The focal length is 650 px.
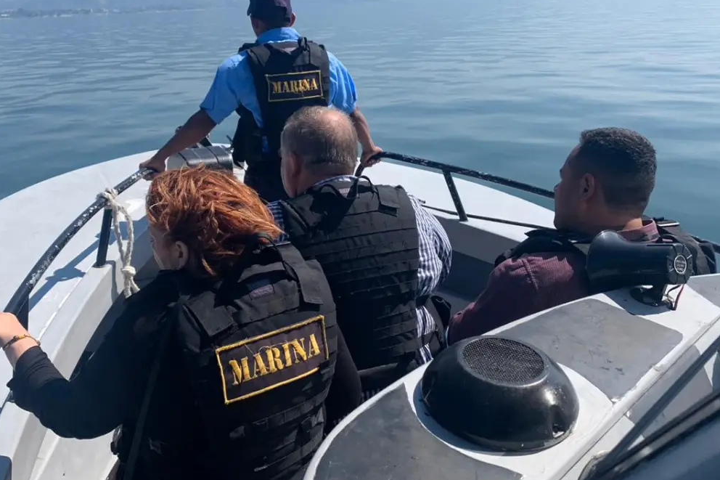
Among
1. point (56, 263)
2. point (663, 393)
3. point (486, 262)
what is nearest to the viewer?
point (663, 393)

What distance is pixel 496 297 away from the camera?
2095 mm

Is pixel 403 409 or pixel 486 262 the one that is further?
pixel 486 262

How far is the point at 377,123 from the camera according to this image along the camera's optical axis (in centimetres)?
1035

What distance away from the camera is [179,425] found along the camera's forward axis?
159cm

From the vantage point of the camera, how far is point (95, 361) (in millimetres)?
1557

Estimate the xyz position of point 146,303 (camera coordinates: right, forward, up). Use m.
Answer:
(-0.52, 1.55, -0.15)

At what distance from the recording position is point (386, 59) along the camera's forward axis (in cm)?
1707

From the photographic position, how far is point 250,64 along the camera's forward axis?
12.0 feet

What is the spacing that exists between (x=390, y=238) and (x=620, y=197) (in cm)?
80

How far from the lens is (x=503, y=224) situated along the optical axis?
3972 millimetres

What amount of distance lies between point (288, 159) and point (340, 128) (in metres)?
0.24

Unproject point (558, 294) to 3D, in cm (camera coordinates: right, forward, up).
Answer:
(62, 204, -17)

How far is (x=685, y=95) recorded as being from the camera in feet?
37.3

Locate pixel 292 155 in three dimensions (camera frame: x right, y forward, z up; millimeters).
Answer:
(-266, 2528, 333)

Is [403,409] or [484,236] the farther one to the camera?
[484,236]

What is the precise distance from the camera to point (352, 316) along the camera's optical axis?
225 centimetres

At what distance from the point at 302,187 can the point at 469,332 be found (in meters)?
0.88

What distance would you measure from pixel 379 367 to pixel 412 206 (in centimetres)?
60

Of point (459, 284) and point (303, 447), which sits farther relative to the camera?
point (459, 284)

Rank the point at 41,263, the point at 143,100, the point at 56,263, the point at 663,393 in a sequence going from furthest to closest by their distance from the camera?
the point at 143,100 → the point at 56,263 → the point at 41,263 → the point at 663,393

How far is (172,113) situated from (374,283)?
32.6 feet

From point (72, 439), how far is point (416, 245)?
170cm
